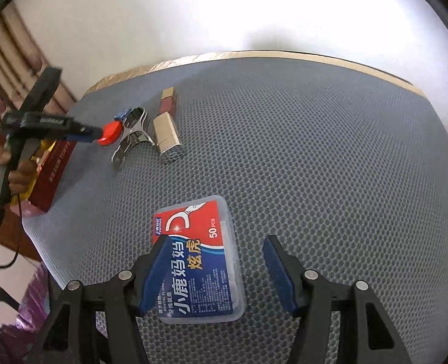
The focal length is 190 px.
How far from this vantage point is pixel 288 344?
9.3cm

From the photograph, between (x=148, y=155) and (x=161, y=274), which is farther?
(x=148, y=155)

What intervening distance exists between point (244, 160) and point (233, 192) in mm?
37

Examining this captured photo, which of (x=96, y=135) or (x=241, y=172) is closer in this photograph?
(x=241, y=172)

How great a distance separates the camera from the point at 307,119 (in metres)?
0.206

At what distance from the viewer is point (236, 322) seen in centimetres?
11.2

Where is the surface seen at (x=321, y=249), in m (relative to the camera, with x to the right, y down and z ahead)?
(0.079, 0.053, 0.129)

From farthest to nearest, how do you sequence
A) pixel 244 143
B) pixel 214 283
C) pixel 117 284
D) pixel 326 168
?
pixel 244 143
pixel 326 168
pixel 214 283
pixel 117 284

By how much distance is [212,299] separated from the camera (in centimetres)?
11.2

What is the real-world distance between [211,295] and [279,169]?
12.8 centimetres

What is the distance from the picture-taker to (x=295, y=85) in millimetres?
254

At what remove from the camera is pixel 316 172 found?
0.168 metres

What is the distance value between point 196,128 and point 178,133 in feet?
0.082

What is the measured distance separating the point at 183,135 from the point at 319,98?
20.1 centimetres

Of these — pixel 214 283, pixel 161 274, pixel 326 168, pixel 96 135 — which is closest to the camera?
pixel 161 274

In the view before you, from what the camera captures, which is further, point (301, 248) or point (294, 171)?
point (294, 171)

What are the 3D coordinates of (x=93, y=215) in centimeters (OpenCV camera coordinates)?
(-16.7, 4.2, 19.6)

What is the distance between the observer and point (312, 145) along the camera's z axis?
0.603ft

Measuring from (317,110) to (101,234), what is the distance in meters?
0.311

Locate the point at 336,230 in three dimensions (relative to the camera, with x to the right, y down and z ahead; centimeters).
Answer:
(9.6, 4.0, 13.4)

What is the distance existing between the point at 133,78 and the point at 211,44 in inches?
9.91

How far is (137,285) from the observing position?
0.066 metres

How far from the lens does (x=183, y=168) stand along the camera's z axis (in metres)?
0.203
